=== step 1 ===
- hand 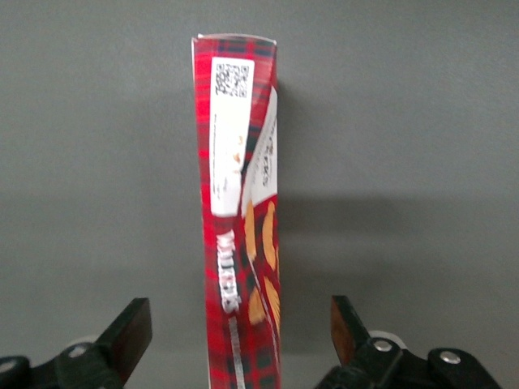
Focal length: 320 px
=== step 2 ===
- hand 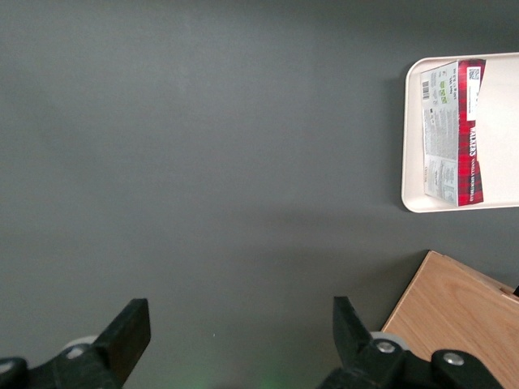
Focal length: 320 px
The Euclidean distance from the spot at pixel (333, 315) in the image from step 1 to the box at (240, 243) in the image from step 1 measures 6 centimeters.
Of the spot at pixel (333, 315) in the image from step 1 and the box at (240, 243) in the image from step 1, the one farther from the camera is the box at (240, 243) in the image from step 1.
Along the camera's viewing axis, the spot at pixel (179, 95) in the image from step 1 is 25 centimeters out.
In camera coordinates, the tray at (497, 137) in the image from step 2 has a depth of 56 centimeters.
